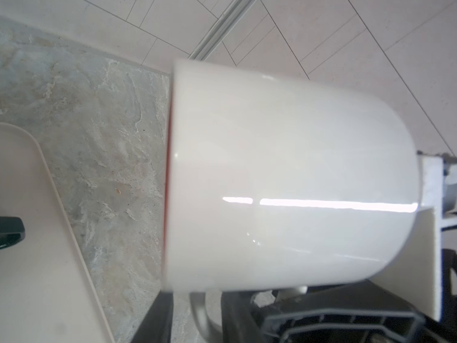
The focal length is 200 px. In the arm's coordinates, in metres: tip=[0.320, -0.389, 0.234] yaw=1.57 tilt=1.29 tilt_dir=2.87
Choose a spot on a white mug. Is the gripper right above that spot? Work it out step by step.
White mug: at (293, 182)
Going straight down, the gripper lands at: (60, 332)
Error right in the image ≈ -0.015 m, after correcting for the viewing angle (in raw pixels, the point is right of the landing spot)
Error up in the image ≈ 0.016 m
Image right, in the arm's axes = (cos(yaw), sin(yaw)) = (cos(1.57), sin(1.57)) = (0.001, 1.000)
Image up, in the arm's axes = (-sin(yaw), cos(yaw)) = (-1.000, 0.001)
Move = error right × image right + error up × image up = -0.015 × (0.001, 1.000) + 0.016 × (-1.000, 0.001) = (-0.016, -0.015) m
Target = tip + move = (0.320, -0.389) + (-0.016, -0.015) = (0.304, -0.404) m
Length of the move = √((-0.016)² + (-0.015)²) = 0.022 m
Lined up (within 0.02 m)? 0.022 ≥ 0.02, so no
